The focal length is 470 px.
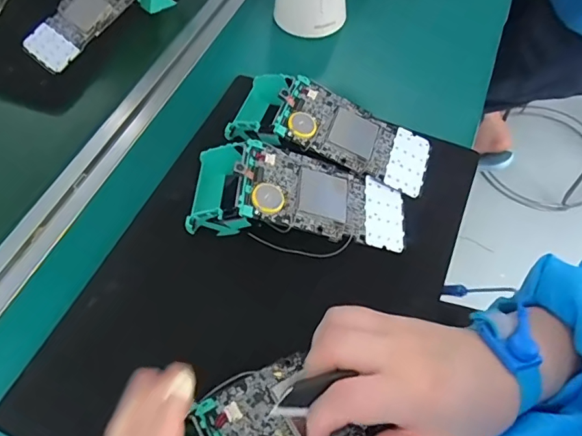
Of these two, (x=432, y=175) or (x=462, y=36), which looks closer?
(x=432, y=175)

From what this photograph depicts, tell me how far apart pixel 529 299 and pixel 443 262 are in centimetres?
6.8

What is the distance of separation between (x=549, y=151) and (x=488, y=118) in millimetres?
405

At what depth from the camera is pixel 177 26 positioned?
1.905 ft

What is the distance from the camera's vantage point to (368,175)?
39.8 centimetres

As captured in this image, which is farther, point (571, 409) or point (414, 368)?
point (571, 409)

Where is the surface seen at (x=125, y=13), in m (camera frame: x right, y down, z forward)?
(-0.181, -0.225, 0.513)

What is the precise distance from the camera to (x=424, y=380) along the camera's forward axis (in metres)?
0.253

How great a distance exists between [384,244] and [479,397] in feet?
0.457

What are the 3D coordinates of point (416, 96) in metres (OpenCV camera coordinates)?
(0.209, -0.203, 0.767)

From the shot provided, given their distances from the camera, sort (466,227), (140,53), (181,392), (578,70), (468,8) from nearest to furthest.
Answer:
(181,392)
(140,53)
(468,8)
(578,70)
(466,227)

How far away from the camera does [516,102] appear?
91.7cm

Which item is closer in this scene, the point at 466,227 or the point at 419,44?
the point at 419,44

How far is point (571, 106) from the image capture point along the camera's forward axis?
1.195 metres

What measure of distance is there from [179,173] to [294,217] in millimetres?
126

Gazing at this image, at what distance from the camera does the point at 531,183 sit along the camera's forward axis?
53.61 inches

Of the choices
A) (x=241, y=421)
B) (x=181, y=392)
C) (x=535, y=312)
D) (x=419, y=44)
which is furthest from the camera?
(x=419, y=44)

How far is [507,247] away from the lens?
117.5cm

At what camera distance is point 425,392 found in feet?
0.819

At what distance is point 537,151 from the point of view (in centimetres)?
133.0

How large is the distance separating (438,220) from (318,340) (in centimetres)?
18.3

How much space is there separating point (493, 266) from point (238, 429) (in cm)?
104.9

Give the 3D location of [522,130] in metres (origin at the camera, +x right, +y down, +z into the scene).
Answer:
(0.670, -0.254, 1.331)
